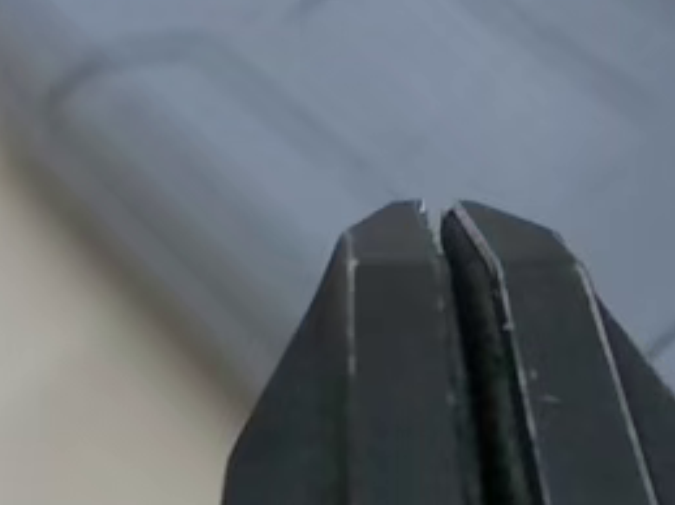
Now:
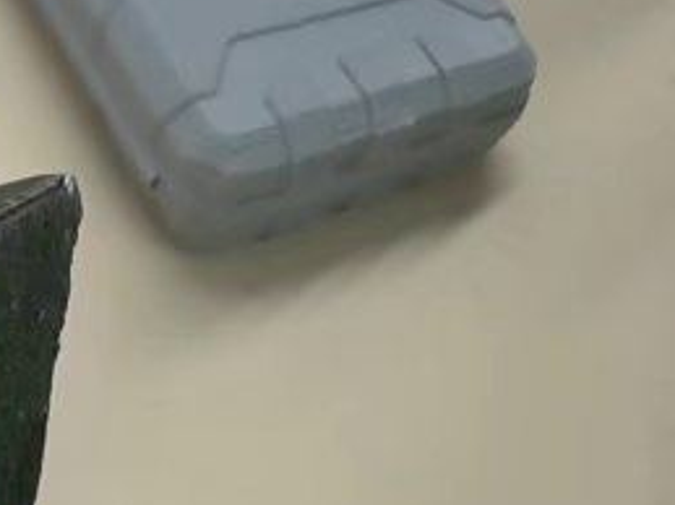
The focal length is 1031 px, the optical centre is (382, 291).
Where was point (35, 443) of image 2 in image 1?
on the gripper
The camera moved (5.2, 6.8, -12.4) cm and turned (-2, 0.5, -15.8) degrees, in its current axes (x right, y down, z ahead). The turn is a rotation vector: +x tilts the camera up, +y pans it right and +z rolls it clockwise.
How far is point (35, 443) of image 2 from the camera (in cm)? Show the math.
Same point in image 1: it moves with the camera, so can't triangulate
Estimated depth ≈ 8.6 cm
